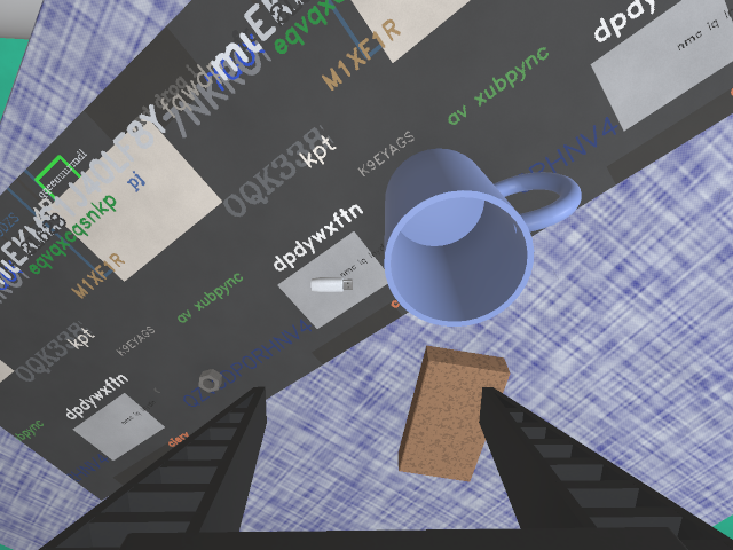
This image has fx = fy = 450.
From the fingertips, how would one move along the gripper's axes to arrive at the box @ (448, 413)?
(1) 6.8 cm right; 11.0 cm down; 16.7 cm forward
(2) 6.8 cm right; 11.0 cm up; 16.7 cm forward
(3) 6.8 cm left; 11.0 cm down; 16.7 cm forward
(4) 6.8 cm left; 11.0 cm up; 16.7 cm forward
(1) 6.8 cm right; 11.0 cm down; 16.7 cm forward
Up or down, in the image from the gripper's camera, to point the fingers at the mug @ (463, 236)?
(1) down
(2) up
(2) up
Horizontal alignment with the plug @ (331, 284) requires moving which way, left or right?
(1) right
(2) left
(2) left
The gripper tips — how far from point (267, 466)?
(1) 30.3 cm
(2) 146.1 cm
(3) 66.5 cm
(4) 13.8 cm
(1) 30.3 cm
